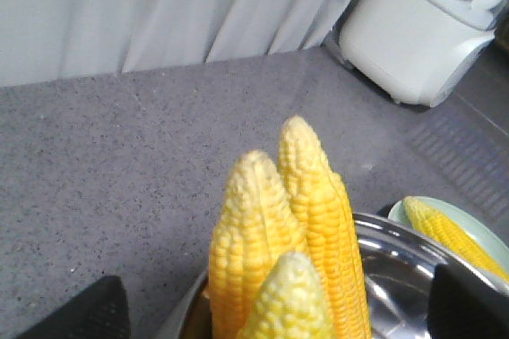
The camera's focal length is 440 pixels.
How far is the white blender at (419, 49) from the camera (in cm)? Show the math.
Actual size ≈ 21.7 cm
Endpoints: (340, 49), (481, 49)
Size in the image = 481 - 340 = 141 px
Depth = focal length × actual size / size in the image = 440 × 21.7 / 141 = 67.7 cm
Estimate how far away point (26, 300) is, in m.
0.297
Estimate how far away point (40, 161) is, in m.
0.377
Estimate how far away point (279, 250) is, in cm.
15.9
